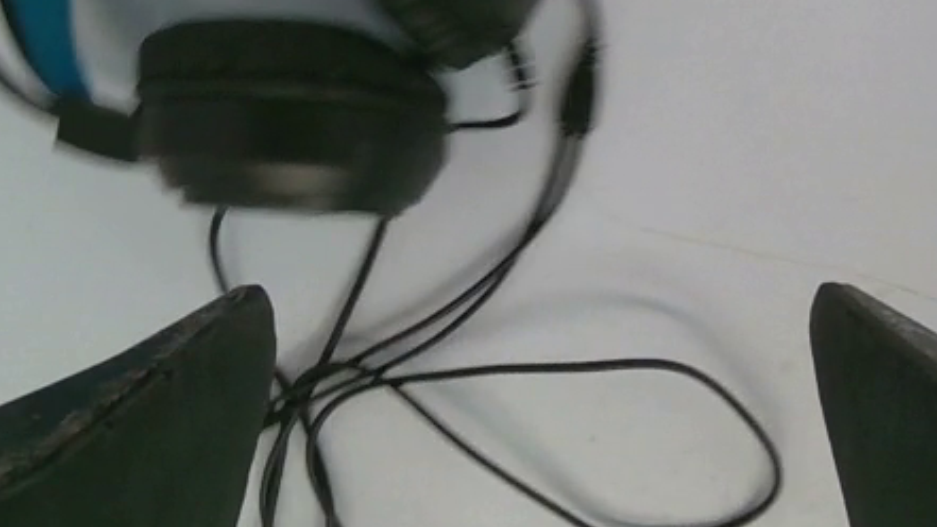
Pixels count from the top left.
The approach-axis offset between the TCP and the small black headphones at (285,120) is 3.8 in.
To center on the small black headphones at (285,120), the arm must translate left.
